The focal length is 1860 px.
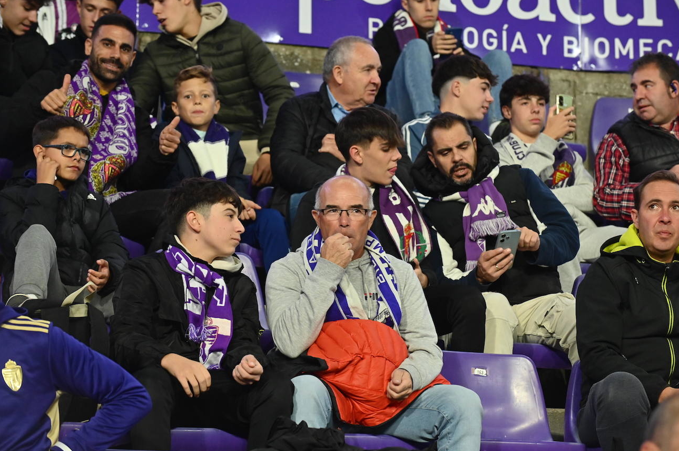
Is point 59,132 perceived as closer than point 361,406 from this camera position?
No

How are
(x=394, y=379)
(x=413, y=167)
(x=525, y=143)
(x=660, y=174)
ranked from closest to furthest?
(x=394, y=379), (x=660, y=174), (x=413, y=167), (x=525, y=143)

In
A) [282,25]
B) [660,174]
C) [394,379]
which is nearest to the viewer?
[394,379]

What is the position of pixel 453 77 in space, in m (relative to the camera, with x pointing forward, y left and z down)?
(9.95, -0.61, -0.79)

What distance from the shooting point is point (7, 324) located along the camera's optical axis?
15.6ft

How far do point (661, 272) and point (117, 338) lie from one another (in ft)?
6.62

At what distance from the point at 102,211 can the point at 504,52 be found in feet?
14.8

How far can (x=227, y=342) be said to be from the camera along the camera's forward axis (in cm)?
593

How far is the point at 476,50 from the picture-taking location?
40.0ft

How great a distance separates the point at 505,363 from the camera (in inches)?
257

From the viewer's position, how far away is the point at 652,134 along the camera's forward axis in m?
9.71

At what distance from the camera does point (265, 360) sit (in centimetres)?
573

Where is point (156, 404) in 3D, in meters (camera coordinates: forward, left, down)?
(5.28, 0.52, 0.51)

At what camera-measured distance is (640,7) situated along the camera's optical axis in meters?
12.6

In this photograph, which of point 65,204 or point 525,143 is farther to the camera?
point 525,143

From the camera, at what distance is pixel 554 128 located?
32.1 ft

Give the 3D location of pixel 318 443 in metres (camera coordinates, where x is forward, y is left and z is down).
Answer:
(4.88, 0.05, 0.57)

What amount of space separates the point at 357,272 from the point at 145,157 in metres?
2.67

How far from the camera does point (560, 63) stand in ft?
41.4

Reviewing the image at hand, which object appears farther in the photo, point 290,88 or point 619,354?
point 290,88

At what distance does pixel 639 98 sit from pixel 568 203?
2.48 ft

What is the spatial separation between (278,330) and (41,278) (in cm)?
103

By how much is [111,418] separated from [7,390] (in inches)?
11.1
